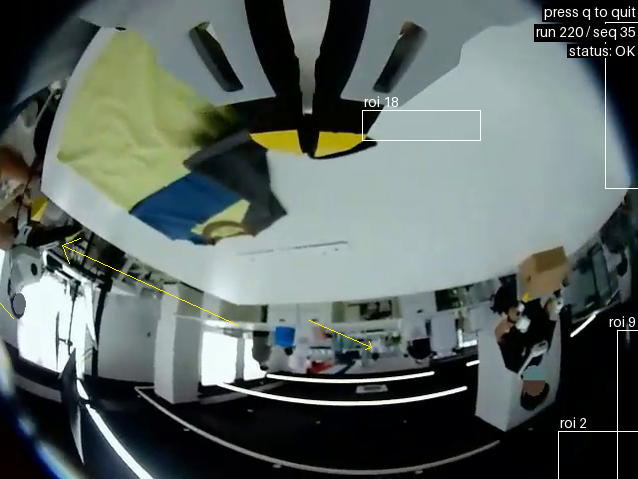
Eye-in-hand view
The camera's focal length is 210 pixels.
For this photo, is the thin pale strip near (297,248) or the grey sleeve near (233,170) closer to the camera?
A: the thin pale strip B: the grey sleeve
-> B
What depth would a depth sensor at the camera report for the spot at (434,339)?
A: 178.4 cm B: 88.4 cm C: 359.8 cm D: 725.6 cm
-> A
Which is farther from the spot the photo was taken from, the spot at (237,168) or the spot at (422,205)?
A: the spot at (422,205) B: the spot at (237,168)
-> A
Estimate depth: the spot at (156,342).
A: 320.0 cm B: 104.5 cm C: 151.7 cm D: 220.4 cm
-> A
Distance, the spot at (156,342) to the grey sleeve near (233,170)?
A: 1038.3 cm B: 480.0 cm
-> B
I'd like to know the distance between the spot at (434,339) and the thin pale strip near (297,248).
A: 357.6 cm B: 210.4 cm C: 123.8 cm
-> B
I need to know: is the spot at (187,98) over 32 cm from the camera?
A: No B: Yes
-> A
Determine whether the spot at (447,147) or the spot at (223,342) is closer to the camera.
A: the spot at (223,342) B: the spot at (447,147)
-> B
